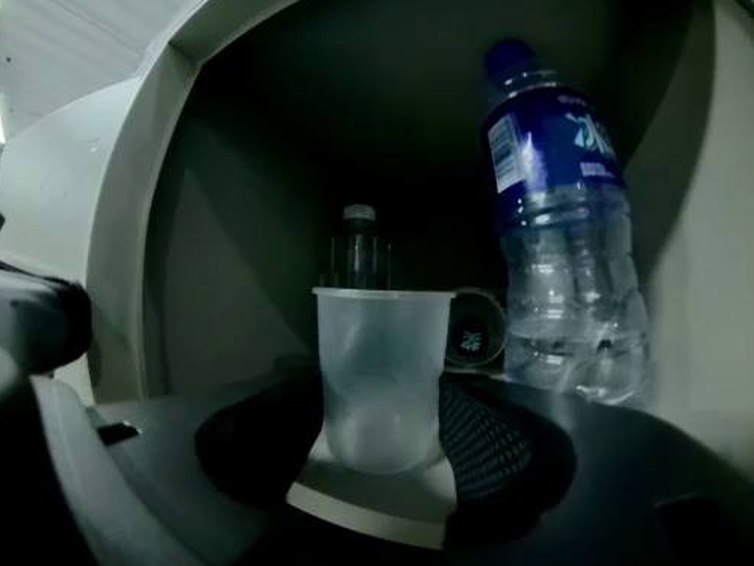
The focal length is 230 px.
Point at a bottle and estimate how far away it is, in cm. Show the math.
Pixel: (359, 251)
Edge pixels: (332, 246), (389, 246)
Size in the image = 389 − 332 = 57 px
Actual size ≈ 6.6 cm
Distance = focal length × actual size / size in the image = 230 × 6.6 / 57 = 26.6 cm
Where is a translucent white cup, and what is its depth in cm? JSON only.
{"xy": [380, 341], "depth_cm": 7.9}
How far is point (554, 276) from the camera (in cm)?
7.6
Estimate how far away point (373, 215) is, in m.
0.26
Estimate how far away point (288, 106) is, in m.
0.17
